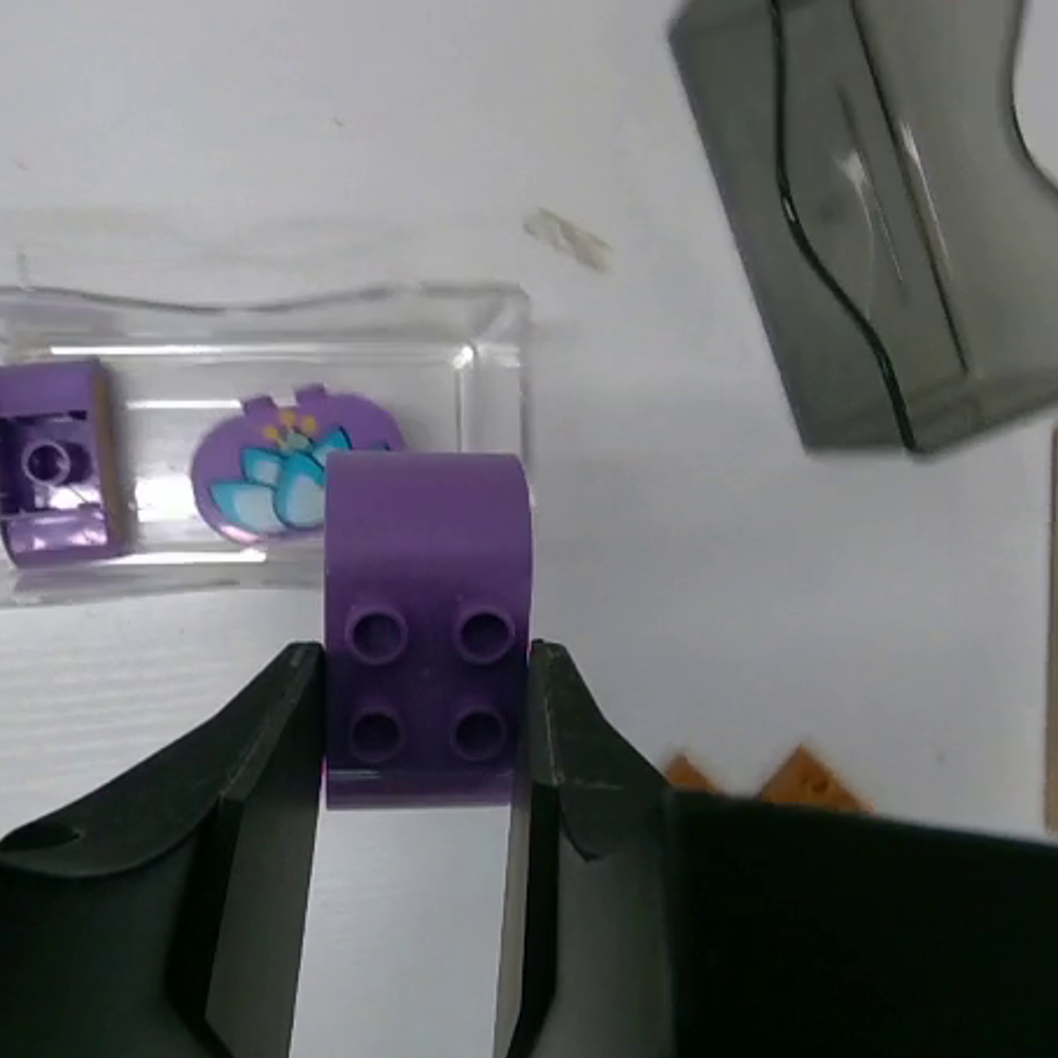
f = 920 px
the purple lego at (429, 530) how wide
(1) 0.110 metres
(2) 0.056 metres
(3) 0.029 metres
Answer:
(3)
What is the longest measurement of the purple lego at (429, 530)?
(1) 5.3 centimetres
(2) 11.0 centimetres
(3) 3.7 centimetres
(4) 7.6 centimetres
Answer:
(1)
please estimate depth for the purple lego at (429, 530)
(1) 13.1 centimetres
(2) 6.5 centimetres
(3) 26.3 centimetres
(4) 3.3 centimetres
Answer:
(1)
